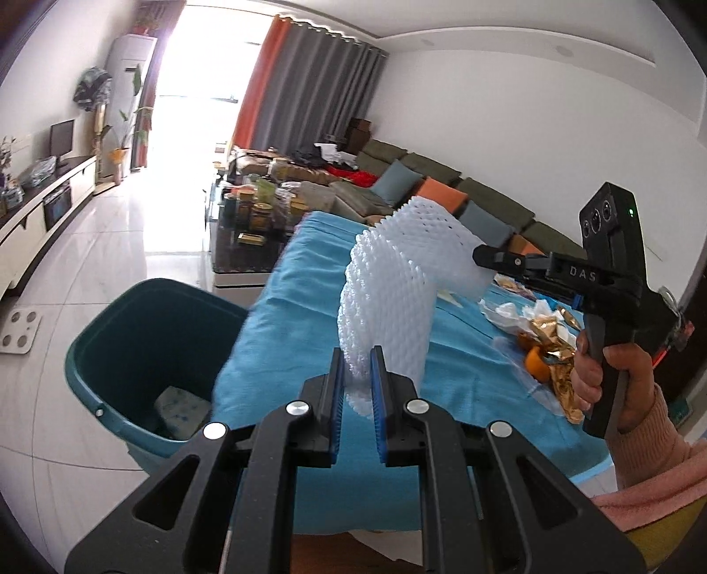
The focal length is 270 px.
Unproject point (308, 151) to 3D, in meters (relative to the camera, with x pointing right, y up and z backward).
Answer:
(-0.508, 1.402, -2.599)

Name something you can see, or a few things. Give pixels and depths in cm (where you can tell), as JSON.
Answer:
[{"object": "teal trash bin", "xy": [146, 349], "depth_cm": 26.4}, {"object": "blue tablecloth", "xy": [301, 318], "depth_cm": 23.4}, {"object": "TV cabinet", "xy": [40, 207]}, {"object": "white foam fruit net", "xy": [398, 282]}, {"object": "green sofa", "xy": [495, 205], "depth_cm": 173.4}, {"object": "white scale", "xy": [20, 331]}]

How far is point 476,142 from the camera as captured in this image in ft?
6.58

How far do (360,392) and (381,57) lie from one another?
430.2 cm

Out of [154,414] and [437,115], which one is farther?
[437,115]

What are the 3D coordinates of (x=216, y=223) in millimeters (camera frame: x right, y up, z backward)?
(-600, 261, -1036)

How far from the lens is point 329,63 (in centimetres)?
268.6

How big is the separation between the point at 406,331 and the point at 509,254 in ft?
0.38

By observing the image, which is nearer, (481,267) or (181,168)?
(481,267)

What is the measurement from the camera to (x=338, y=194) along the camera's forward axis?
2198mm

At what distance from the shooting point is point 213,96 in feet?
8.24

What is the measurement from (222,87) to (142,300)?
12.095 feet

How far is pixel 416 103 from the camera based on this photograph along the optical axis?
257.3cm

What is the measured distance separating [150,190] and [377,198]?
2251mm

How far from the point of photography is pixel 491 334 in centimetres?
32.9

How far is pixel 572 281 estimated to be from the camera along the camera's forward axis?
14.7cm

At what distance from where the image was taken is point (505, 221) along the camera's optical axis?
1638 mm
